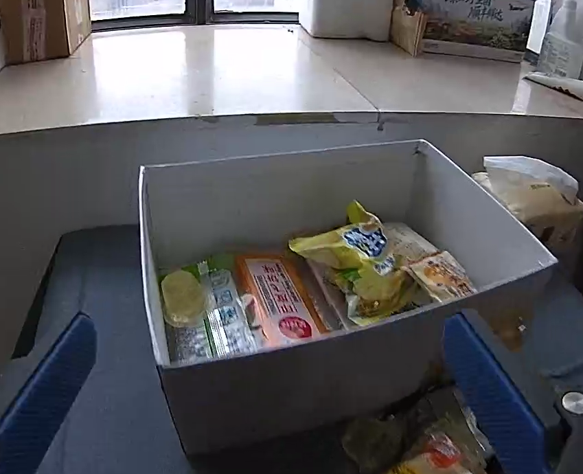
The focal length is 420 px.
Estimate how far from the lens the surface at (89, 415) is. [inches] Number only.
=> 11.1
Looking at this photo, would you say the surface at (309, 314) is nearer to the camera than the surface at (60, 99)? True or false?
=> True.
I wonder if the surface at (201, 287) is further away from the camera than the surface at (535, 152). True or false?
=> False.
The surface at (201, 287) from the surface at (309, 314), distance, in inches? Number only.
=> 3.7
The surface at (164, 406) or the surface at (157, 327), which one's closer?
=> surface at (157, 327)
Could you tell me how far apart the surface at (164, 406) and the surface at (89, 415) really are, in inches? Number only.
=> 2.4
